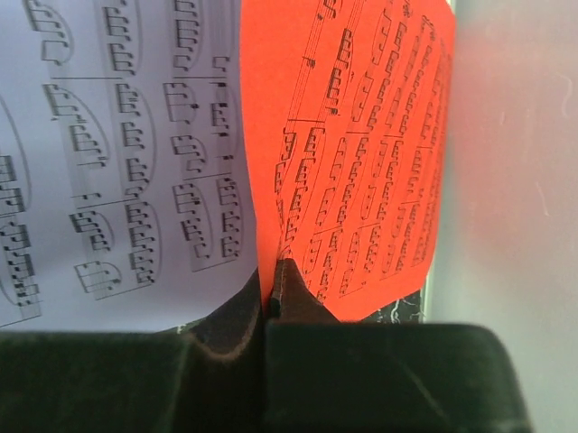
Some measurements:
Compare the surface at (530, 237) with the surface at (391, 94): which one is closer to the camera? surface at (391, 94)
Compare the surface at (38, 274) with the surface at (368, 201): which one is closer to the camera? surface at (38, 274)
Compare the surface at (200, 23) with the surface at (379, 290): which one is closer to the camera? surface at (200, 23)
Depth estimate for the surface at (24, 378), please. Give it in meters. 0.032
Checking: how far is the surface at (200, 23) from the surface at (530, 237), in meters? 0.277
